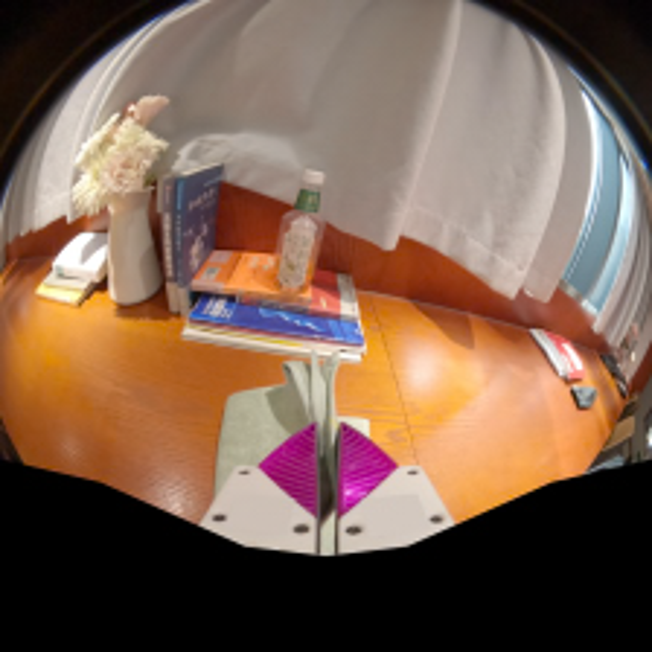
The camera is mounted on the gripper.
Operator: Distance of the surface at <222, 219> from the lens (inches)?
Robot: Roughly 18.2 in
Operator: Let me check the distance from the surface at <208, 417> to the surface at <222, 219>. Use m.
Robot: Roughly 0.387 m
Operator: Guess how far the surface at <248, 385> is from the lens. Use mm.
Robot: Roughly 329 mm
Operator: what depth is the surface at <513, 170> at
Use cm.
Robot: Roughly 31.3 cm
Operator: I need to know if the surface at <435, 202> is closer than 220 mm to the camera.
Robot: No
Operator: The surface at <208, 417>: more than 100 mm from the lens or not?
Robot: Yes
